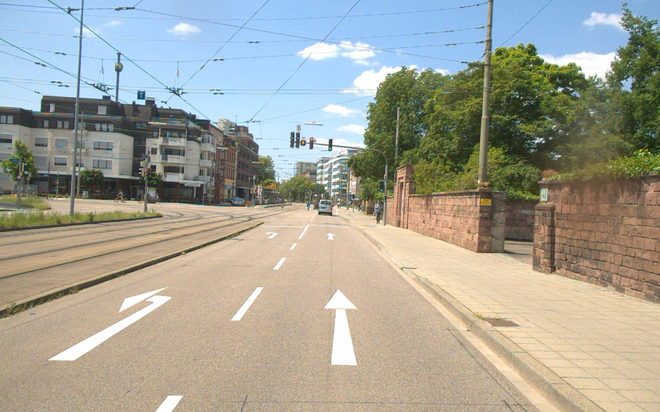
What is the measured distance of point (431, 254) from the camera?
17.7 metres

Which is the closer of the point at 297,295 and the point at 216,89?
the point at 297,295

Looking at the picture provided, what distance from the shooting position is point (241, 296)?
31.3ft

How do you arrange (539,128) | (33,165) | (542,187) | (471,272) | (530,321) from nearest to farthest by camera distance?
1. (530,321)
2. (471,272)
3. (542,187)
4. (539,128)
5. (33,165)

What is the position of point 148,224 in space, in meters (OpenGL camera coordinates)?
(-9.29, -0.91, -30.15)

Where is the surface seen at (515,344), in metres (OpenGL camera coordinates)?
(1.89, -1.35, -5.90)

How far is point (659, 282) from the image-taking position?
29.7 ft

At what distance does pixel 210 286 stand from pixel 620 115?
34292 millimetres

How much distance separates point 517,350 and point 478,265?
938 cm

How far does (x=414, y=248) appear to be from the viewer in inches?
773

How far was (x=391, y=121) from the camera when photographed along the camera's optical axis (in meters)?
55.9

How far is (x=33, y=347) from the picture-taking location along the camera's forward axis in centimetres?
609

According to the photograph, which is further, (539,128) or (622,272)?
(539,128)

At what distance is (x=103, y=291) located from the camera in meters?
9.91

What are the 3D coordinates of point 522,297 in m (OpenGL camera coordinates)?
(3.00, -1.36, -9.07)

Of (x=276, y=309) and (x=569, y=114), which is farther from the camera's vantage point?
(x=569, y=114)

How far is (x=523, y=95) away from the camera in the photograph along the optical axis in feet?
133

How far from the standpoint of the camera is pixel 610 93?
37.8m

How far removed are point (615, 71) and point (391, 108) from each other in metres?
20.6

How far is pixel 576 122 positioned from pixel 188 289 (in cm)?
4576

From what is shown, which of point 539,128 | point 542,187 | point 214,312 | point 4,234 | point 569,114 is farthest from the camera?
point 569,114

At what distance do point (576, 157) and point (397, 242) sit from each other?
2268cm

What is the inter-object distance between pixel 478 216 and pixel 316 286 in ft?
31.0
